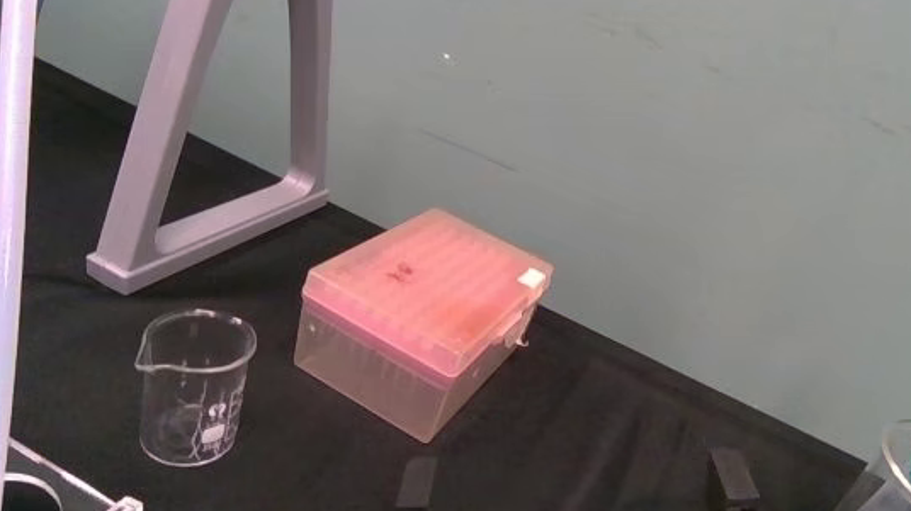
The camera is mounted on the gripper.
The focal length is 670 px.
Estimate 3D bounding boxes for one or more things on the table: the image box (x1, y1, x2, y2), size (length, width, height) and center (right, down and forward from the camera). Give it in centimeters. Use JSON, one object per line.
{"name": "small glass beaker", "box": [136, 309, 257, 467], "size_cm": [3.7, 3.7, 5.0], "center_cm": [-10.0, 5.1, 27.0]}

